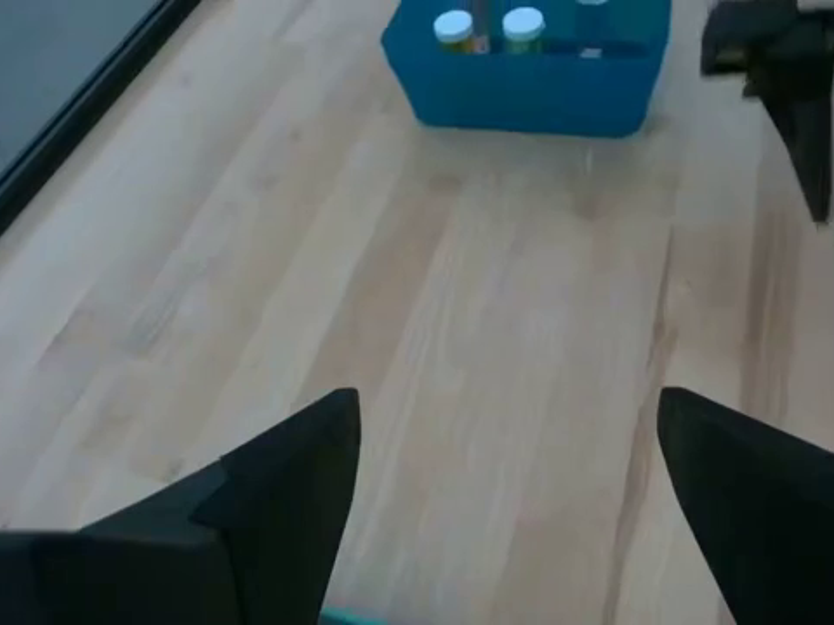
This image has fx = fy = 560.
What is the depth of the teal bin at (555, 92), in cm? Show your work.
Physical size: about 17.1 cm
Edges: (393, 68), (659, 68)
Apparent size = 659 - 393 = 266 px
Depth = focal length * physical size / apparent size = 560 * 17.1 / 266 = 36.0 cm
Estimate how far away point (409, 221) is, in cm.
37.8
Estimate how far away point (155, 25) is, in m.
0.531
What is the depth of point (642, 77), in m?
0.340
